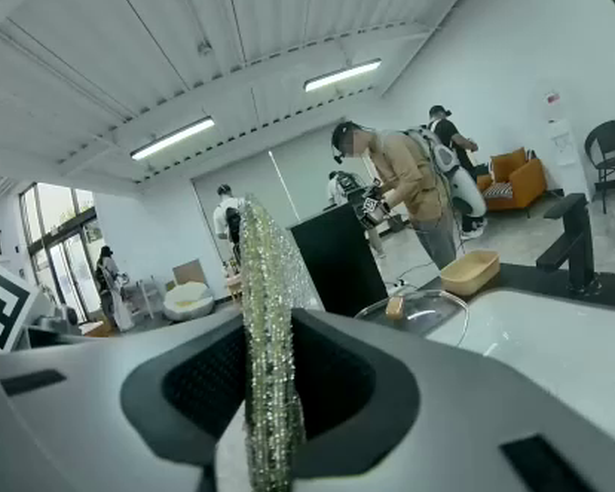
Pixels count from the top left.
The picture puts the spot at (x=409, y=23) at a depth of 7.1 feet.
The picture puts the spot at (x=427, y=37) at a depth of 7.7 feet.
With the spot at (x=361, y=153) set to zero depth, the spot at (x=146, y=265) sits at 8.9 feet.
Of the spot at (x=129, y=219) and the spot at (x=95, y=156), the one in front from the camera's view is the spot at (x=95, y=156).
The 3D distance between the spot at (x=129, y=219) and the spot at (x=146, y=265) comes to 3.5 feet.
